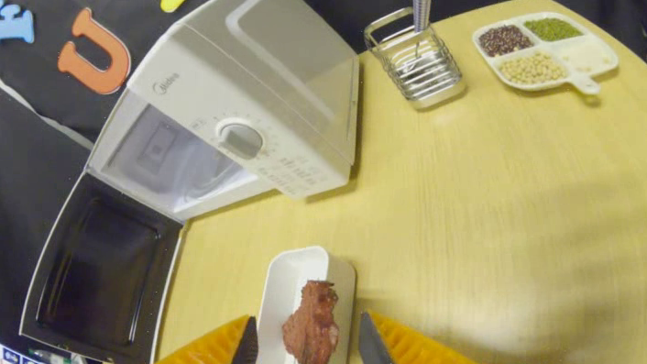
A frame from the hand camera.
In camera coordinates, pixel <406, 151> has a depth of 304 mm.
The z-distance from the camera to pixel <331, 211> is 324 mm.
Along the camera's viewing axis, pixel <110, 148> is 353 mm out.
The estimated depth of the white tray near <292, 280> from the camera is 278 mm.
Measured from the camera, pixel <248, 132> is 247 mm away.
Measured from the camera, the farther of pixel <220, 252> and the microwave near <245, 105> is pixel <220, 252>.
Pixel <406, 168> is at a depth of 291 mm.
